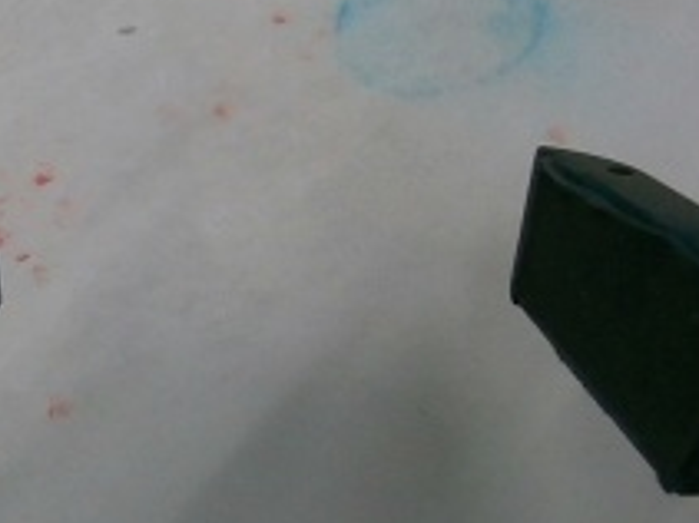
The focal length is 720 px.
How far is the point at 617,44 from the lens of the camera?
0.510 feet

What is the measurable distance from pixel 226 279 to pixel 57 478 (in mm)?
50

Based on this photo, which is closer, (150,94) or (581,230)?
(581,230)

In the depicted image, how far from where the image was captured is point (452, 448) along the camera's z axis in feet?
0.402

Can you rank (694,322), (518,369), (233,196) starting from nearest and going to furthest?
1. (694,322)
2. (518,369)
3. (233,196)

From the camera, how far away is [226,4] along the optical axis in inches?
7.09

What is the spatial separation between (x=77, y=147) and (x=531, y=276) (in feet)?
0.367

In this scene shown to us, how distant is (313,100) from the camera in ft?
0.527

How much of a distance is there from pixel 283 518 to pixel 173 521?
0.063ft

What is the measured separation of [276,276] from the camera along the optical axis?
142 millimetres

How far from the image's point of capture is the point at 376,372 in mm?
130

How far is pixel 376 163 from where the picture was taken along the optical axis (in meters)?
0.150

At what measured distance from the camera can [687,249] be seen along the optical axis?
81 mm

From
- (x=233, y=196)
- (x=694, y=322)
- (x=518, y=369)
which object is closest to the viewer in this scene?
(x=694, y=322)

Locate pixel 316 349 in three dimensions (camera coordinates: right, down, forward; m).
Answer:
(-0.007, 0.016, 0.133)

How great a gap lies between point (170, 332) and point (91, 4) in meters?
0.106

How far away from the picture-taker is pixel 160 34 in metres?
0.179

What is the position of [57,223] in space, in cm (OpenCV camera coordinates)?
(-6.7, -0.9, 15.5)

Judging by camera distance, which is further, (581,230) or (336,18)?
(336,18)

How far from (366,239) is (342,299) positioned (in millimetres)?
13

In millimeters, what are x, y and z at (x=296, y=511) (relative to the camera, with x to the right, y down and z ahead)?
(-9, 41, 121)
